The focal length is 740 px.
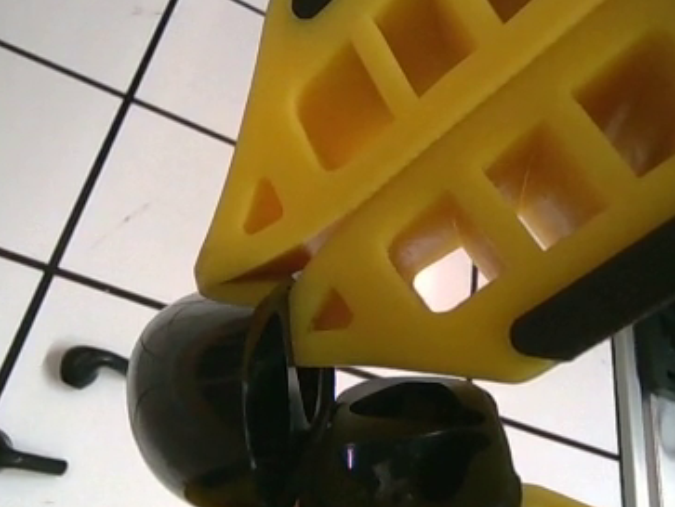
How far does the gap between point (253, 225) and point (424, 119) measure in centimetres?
2.4

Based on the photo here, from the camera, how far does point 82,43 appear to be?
366mm

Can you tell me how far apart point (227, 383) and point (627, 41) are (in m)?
0.048

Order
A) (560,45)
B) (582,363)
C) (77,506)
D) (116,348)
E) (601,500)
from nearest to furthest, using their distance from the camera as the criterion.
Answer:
1. (560,45)
2. (77,506)
3. (116,348)
4. (601,500)
5. (582,363)

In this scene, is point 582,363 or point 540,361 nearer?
point 540,361

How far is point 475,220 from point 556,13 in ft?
0.068

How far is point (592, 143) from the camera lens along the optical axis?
0.217 ft

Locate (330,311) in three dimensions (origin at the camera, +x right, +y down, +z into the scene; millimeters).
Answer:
(-1, 6, 82)

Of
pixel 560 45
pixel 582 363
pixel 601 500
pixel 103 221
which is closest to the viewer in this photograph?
pixel 560 45

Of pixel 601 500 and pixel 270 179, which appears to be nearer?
pixel 270 179

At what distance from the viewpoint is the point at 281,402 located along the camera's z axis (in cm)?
7.7

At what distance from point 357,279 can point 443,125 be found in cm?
1.9

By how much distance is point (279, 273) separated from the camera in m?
0.085

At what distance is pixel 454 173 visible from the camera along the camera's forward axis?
73mm

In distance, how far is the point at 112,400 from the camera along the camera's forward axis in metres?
0.291

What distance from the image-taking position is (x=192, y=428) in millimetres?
69

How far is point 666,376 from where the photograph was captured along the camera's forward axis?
425 millimetres

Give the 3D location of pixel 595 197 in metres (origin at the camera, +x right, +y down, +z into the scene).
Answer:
(0.024, -0.005, 0.067)

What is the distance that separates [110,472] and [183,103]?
184mm

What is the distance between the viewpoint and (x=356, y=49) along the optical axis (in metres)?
0.079

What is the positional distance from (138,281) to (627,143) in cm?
27.0

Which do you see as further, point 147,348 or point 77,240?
point 77,240

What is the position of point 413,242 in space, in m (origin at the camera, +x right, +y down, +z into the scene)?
(0.009, -0.001, 0.081)
